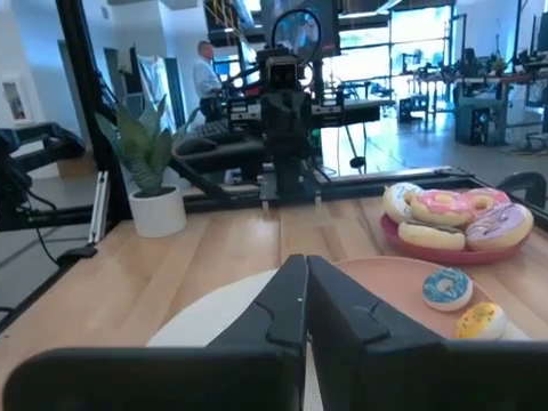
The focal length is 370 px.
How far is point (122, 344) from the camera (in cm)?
38.6
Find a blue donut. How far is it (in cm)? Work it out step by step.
Pixel: (442, 295)
Endpoints: (424, 285), (469, 285)
Apparent size = 469 - 424 = 45 px
Actual size ≈ 4.3 cm
Distance from the camera = focal length · actual size / apparent size = 370 · 4.3 / 45 = 35.4 cm
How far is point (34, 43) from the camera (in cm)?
383.6
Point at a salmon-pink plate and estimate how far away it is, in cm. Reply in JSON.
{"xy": [465, 257], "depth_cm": 45.2}
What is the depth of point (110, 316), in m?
0.437
